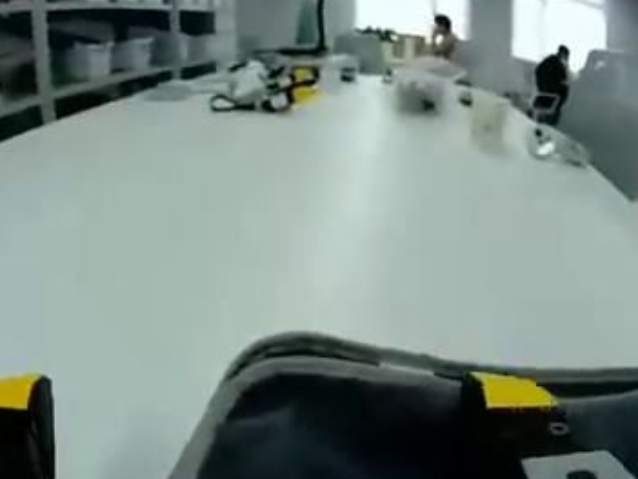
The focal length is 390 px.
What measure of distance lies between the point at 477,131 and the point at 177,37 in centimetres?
306.0

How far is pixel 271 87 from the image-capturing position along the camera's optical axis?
95.6cm

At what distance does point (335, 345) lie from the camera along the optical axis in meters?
0.189

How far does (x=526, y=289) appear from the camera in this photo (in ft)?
0.882

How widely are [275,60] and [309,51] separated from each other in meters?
0.236

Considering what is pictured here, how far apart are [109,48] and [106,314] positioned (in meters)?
2.791

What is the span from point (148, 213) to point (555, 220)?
43.5 centimetres

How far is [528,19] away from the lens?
4110 mm

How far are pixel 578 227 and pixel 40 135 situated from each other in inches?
37.10

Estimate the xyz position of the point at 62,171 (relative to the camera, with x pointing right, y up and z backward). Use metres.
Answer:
(-0.352, 0.091, -0.443)

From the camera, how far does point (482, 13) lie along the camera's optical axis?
4.260 m

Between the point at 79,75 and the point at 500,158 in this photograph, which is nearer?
the point at 500,158

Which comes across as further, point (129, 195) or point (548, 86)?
point (548, 86)

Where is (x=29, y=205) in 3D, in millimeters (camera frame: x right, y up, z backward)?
(-322, 33, -345)

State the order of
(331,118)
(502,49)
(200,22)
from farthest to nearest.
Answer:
(502,49) > (200,22) > (331,118)

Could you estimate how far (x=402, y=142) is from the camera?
0.604 metres

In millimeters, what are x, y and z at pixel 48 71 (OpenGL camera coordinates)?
(-1461, 922, -1587)

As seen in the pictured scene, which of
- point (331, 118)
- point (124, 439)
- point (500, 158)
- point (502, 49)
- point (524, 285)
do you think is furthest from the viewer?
point (502, 49)

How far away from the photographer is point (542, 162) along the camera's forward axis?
571 millimetres

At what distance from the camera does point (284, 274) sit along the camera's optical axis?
274 millimetres

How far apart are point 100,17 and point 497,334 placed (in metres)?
3.658

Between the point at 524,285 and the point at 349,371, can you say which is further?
the point at 524,285

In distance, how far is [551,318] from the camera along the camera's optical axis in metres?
0.238
